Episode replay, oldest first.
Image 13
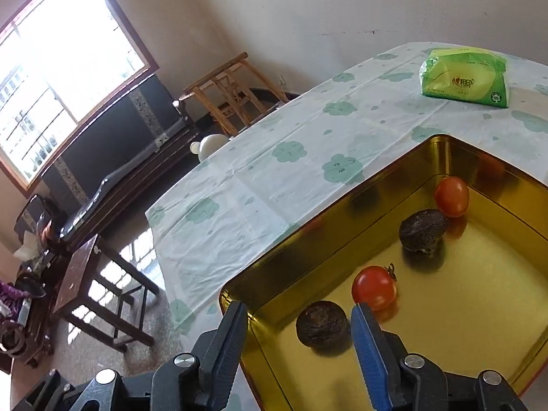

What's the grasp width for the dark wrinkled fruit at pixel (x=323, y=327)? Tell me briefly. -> 36 millimeters or so.
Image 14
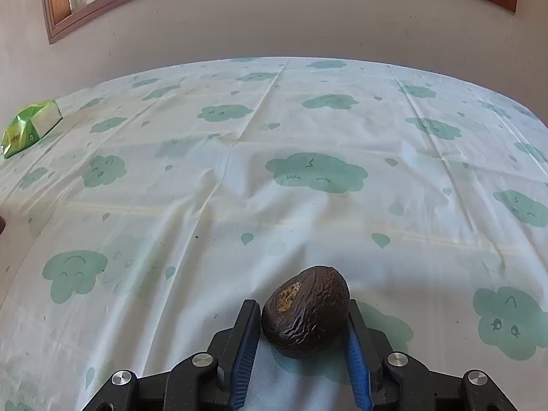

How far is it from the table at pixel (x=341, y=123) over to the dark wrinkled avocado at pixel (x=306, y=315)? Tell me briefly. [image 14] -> 211 millimeters or so.
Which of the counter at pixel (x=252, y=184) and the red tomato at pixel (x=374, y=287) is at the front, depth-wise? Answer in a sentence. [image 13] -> The red tomato is in front.
